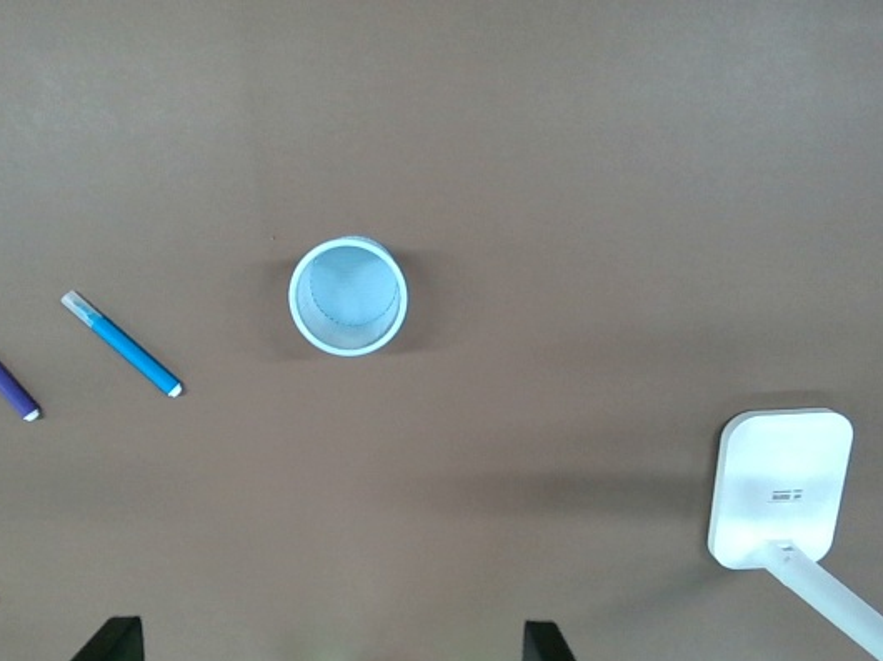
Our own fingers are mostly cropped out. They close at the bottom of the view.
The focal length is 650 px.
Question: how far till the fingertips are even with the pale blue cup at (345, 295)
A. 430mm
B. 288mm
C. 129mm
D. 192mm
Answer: A

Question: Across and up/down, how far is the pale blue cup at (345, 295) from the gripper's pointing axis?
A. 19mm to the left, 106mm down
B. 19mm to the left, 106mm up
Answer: B

